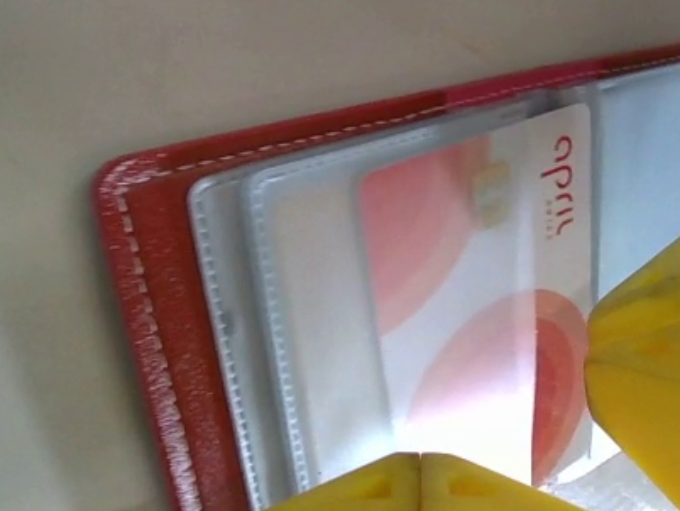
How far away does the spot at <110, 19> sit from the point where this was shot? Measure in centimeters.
8.4

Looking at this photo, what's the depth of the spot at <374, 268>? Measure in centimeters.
10.5

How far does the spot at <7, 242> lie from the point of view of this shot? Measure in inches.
3.4

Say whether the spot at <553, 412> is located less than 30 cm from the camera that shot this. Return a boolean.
true

